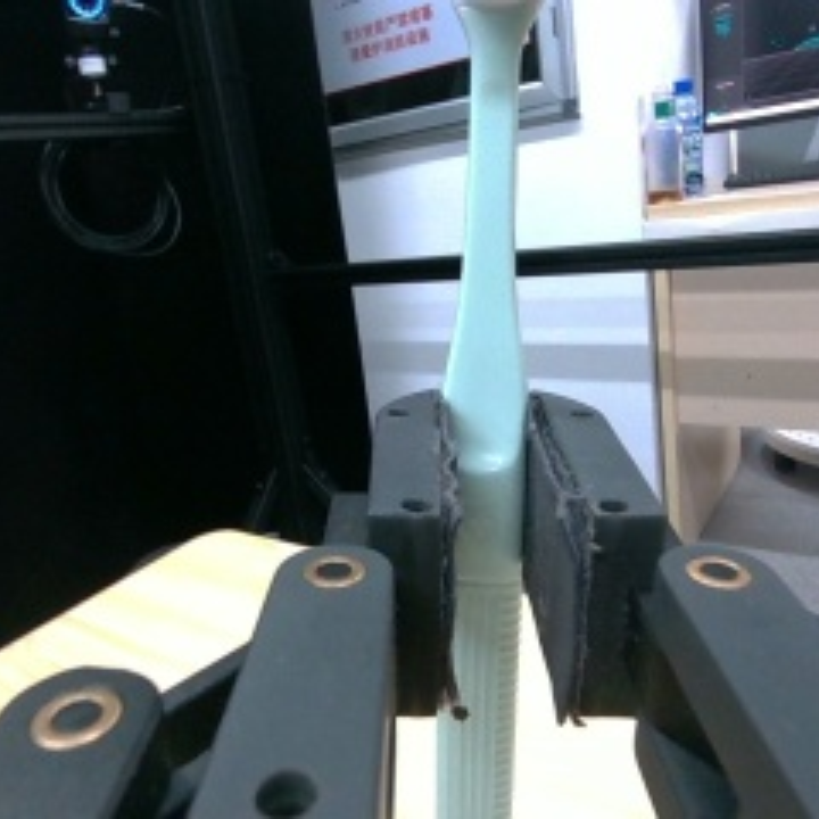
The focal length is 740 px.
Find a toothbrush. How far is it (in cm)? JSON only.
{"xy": [486, 387], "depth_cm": 10.2}
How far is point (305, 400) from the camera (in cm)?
157.8
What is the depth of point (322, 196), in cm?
142.9
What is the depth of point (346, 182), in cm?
156.8
